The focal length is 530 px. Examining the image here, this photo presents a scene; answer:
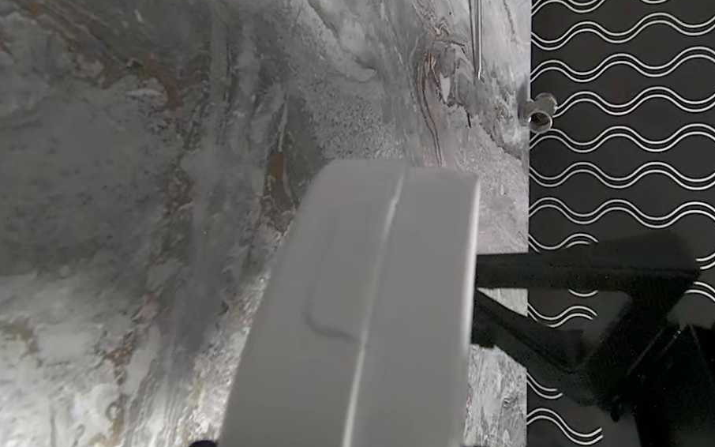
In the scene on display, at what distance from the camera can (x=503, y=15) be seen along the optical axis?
19.07 inches

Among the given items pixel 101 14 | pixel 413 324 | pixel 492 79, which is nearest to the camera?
pixel 413 324

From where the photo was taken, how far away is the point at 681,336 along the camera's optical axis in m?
0.181

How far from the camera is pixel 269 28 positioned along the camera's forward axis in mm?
193

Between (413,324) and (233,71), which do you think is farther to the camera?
(233,71)

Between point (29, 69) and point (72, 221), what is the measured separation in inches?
1.38

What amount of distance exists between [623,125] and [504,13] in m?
0.233

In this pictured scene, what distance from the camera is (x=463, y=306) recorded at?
9.0 centimetres

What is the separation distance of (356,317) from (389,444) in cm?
1.9

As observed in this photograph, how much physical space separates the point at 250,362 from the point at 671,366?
0.527 feet

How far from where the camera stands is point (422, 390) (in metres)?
0.084

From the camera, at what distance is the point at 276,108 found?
20.0 centimetres

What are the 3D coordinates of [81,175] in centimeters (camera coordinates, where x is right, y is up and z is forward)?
(-6.9, 1.2, 13.5)

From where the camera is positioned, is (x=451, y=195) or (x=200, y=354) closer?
(x=451, y=195)

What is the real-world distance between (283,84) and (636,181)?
545 mm

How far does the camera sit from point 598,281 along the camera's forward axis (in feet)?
0.607

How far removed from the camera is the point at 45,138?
0.127 meters

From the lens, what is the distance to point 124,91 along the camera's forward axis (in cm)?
14.4

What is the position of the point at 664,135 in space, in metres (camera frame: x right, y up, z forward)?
(0.360, 0.098, 0.598)

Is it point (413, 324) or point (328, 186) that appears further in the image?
point (328, 186)

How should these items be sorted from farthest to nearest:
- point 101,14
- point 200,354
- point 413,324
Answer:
point 200,354 > point 101,14 > point 413,324

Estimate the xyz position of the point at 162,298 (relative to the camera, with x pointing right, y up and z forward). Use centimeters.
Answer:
(-5.7, -2.0, 16.1)
